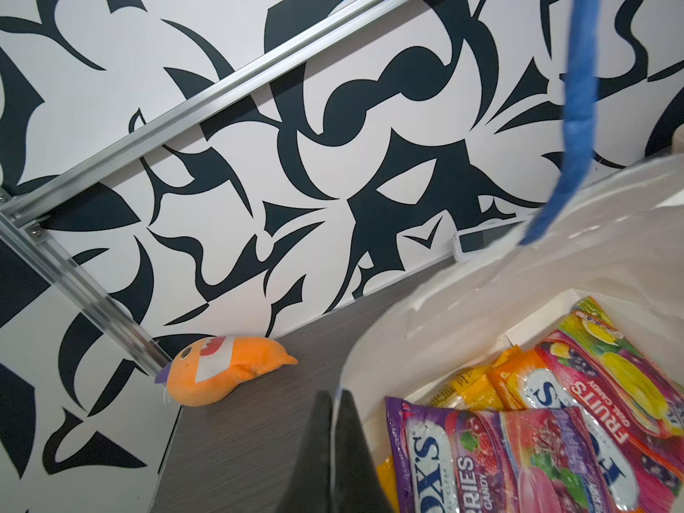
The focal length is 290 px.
With point (514, 366) set to zero depth, point (19, 84) sits at 0.085 metres.
Point (453, 35) is at a depth of 0.437 metres.
Point (51, 51) sits 0.353 metres from the camera.
The distance from the camera to point (93, 390) is 0.466 metres.
Point (277, 319) sits 0.605 metres from the camera.
